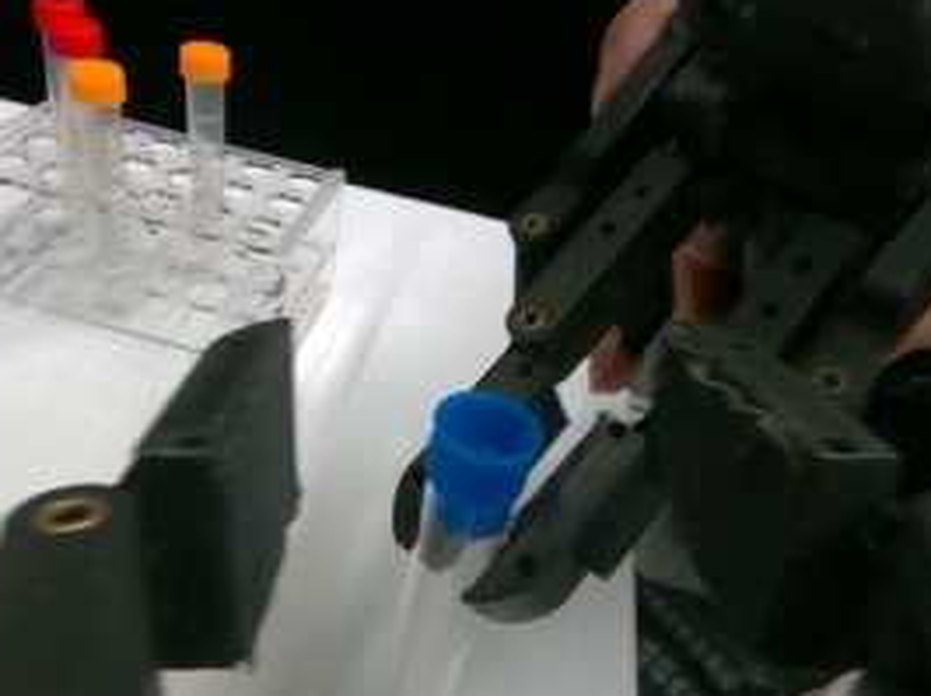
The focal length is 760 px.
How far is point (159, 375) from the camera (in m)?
0.339
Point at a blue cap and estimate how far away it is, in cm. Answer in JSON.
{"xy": [484, 445], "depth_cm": 11.8}
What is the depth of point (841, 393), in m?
0.122
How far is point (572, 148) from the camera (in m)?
0.163
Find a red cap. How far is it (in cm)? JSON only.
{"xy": [75, 29], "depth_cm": 31.2}
